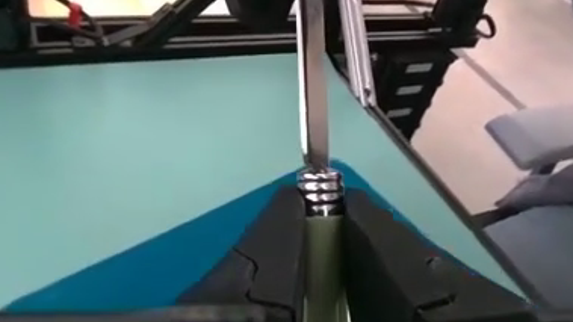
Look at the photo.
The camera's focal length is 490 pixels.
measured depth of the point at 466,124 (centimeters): 188.7
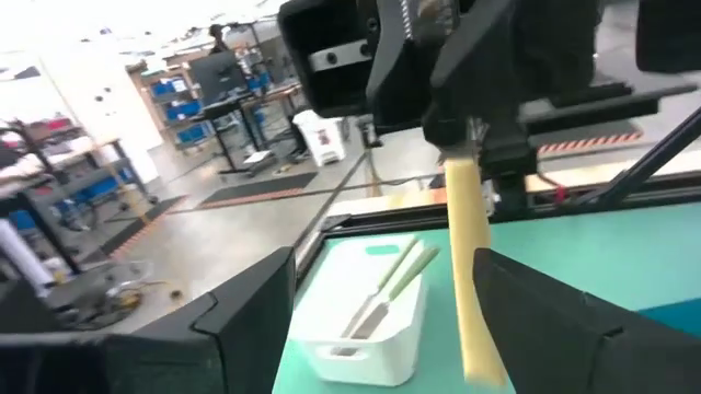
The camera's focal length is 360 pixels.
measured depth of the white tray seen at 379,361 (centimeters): 36.9
